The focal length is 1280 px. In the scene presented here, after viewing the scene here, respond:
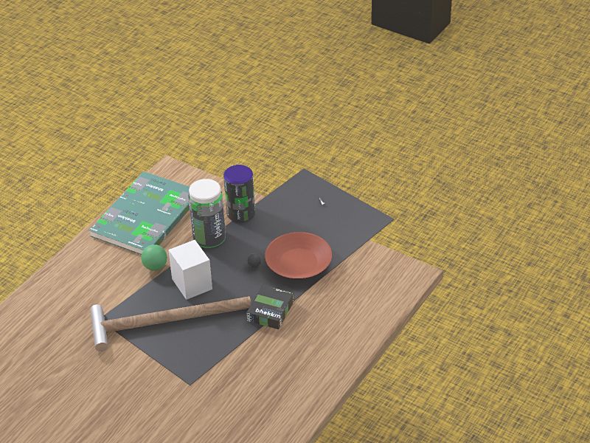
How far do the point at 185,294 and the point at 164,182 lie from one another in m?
0.37

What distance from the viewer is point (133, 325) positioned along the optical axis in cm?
266.3

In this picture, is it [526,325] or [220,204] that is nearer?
[220,204]

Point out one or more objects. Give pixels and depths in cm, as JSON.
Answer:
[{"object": "box", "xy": [270, 306], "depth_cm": 267.7}]

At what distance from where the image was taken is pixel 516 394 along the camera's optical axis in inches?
131.48

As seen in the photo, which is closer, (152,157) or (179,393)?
(179,393)

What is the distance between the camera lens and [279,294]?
2.70 m

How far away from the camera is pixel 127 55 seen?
14.815 feet

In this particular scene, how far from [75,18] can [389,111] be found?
4.142 feet

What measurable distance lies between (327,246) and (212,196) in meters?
0.28

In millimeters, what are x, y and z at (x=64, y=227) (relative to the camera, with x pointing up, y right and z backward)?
(-19, -694, -3857)

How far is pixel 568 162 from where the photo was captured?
4.03 meters

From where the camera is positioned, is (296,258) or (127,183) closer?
(296,258)

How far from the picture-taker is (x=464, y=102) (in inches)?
167.90

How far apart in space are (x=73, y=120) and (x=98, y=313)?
1685 millimetres

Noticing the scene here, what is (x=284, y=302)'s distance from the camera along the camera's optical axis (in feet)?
8.81

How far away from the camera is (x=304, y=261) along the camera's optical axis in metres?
2.81

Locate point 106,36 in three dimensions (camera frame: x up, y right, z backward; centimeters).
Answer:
(66.4, -67.7, -460.4)
